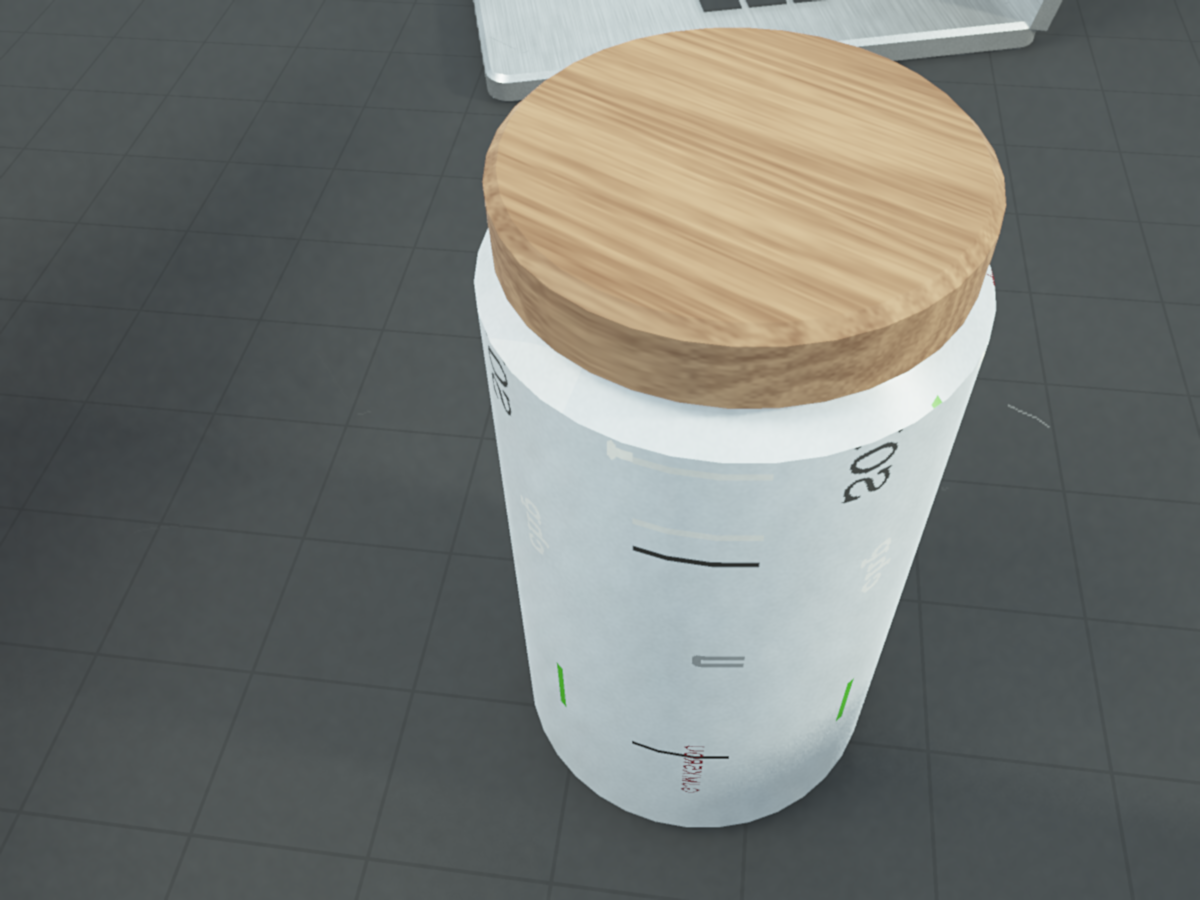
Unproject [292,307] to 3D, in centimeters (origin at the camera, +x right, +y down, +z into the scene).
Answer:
(-10.0, -4.6, 35.6)

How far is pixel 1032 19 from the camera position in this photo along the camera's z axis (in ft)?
1.431

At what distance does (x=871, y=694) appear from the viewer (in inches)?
10.34

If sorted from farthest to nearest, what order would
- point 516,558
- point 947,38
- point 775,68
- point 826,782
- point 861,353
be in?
point 947,38
point 826,782
point 516,558
point 775,68
point 861,353

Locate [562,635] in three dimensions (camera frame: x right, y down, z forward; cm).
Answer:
(-0.7, 3.4, 19.8)

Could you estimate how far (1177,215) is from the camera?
37.6 cm

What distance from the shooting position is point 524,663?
270 mm

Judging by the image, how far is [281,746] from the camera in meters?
0.257

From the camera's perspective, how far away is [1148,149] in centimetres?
40.1

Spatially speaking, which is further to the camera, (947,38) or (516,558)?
(947,38)

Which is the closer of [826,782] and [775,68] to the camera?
[775,68]

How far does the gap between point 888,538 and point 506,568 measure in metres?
0.140

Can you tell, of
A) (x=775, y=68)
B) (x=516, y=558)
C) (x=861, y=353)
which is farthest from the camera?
(x=516, y=558)

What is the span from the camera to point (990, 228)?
0.463 ft

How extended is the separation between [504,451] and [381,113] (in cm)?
29.1

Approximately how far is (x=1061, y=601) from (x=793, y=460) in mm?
169

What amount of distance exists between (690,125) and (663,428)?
0.046 metres

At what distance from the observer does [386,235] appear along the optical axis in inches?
14.91

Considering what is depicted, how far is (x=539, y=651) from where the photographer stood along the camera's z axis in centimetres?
21.8

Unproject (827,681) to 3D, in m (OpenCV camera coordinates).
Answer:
(0.041, 0.042, 0.198)

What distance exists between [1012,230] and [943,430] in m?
0.246

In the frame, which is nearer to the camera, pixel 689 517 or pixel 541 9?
pixel 689 517

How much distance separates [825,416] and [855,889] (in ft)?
0.448
